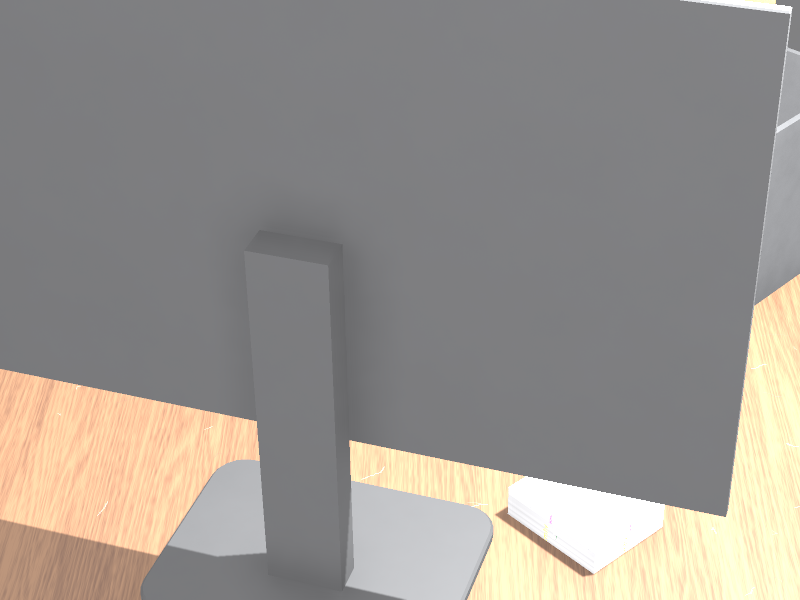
1. From this vantage point, how far off is the box at (x=583, y=519) (metres)?
Around 1.215m.
2. From this vantage point, how far off is the surface at (x=474, y=280) (metres)?
Around 1.034m.
3. From this vantage point, how far off is the surface at (x=717, y=54) (metres)?
Around 0.903m.
4. From this vantage point, how far off is the surface at (x=34, y=236) (metres)?
Around 1.130m.
5. From this vantage point, how far off is the surface at (x=778, y=247) (metres)?
Around 1.470m.
6. From this vantage point, how far off is the surface at (x=664, y=507) (metres)?
Around 1.266m.
7. How far does the camera sit from the surface at (x=245, y=349) (metres)?
Around 1.124m.
8. depth of the surface at (x=701, y=101)
Give it in metres.
Around 0.921m.
